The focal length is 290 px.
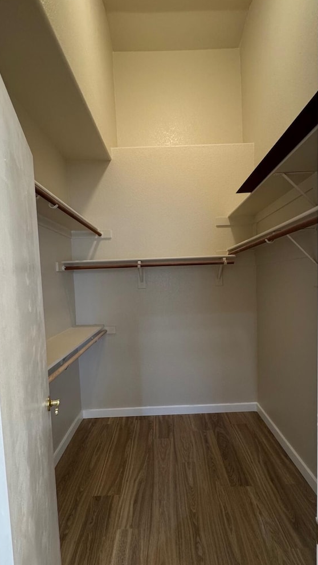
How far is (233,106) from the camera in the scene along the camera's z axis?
2.74 meters

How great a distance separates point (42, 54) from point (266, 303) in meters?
2.04

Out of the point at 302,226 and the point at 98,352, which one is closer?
the point at 302,226

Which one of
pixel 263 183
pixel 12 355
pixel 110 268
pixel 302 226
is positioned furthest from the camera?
pixel 110 268

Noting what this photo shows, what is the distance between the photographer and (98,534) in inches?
54.0

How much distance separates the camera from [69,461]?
197cm

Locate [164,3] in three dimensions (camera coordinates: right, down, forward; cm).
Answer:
(5, -215, 238)

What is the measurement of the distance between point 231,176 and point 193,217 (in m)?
0.47

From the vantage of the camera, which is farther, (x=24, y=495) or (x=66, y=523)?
(x=66, y=523)

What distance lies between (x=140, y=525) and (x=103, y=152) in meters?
2.47

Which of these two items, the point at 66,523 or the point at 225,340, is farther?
the point at 225,340

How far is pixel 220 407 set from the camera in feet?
8.39

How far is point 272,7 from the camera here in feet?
6.49

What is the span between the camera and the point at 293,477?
167cm

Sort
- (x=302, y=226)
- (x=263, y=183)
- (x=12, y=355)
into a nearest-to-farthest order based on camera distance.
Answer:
(x=12, y=355)
(x=302, y=226)
(x=263, y=183)

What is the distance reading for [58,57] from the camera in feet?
4.60

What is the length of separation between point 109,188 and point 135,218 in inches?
13.3

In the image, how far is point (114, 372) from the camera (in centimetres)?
257

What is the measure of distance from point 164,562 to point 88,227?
6.40 ft

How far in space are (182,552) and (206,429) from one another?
1.06 metres

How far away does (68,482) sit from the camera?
1752mm

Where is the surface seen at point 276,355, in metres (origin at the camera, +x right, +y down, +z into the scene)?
(0.87, 0.54, 2.11)

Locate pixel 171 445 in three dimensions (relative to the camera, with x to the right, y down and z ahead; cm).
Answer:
(9, 120, 207)
